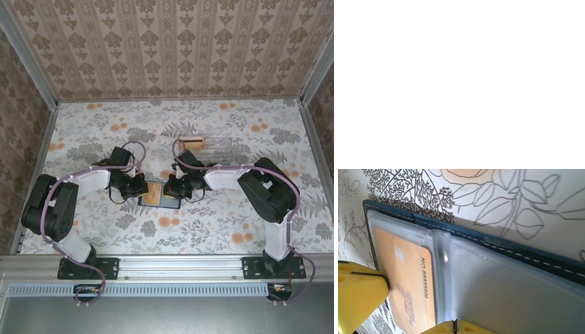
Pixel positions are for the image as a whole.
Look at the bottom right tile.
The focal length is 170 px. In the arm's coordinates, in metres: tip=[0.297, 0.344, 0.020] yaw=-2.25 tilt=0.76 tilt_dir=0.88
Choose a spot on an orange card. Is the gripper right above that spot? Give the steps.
Orange card: at (401, 286)
Going straight down, the gripper lands at: (464, 321)
Offset right in the image ≈ -0.044 m
Offset up in the image ≈ 0.010 m
Image right, in the arm's axes = (cos(yaw), sin(yaw)) = (cos(-2.25), sin(-2.25)) = (-0.628, -0.778)
Image up, in the arm's axes = (-sin(yaw), cos(yaw)) = (0.778, -0.628)
Move = offset right · image right + offset up · image up = -0.044 · (-0.628, -0.778) + 0.010 · (0.778, -0.628) = (0.035, 0.028) m
Target = tip + move = (0.297, 0.344) + (0.035, 0.028) = (0.332, 0.372) m
Length of the move = √(0.035² + 0.028²) = 0.045 m
Lined up (within 0.02 m)? 0.045 ≥ 0.02, so no
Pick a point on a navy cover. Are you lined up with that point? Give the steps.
Navy cover: at (539, 261)
Going straight down, the gripper lands at: (464, 321)
Offset right in the image ≈ 0.034 m
Offset up in the image ≈ 0.048 m
Image right, in the arm's axes = (cos(yaw), sin(yaw)) = (cos(-2.25), sin(-2.25)) = (-0.628, -0.778)
Image up, in the arm's axes = (-sin(yaw), cos(yaw)) = (0.778, -0.628)
Move = offset right · image right + offset up · image up = 0.034 · (-0.628, -0.778) + 0.048 · (0.778, -0.628) = (0.016, -0.057) m
Target = tip + move = (0.297, 0.344) + (0.016, -0.057) = (0.313, 0.287) m
Length of the move = √(0.016² + (-0.057)²) = 0.059 m
Lined up (within 0.02 m)? 0.059 ≥ 0.02, so no
